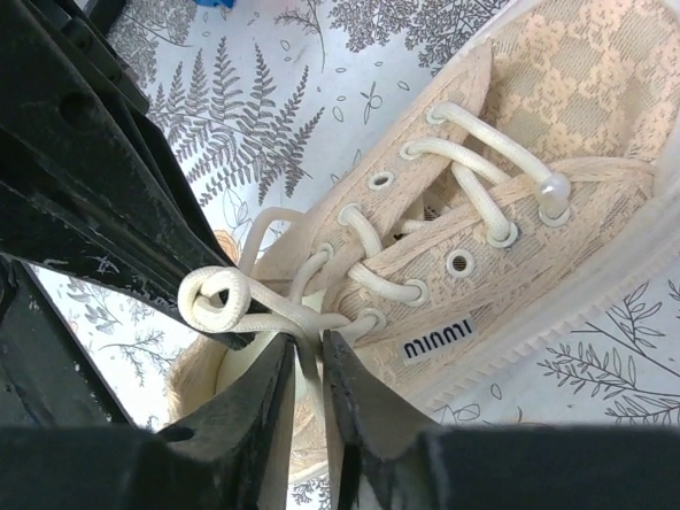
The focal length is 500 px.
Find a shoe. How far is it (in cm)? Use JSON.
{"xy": [550, 172], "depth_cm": 14.0}
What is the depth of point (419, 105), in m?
0.174
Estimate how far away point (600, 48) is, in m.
0.151
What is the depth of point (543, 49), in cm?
16.1
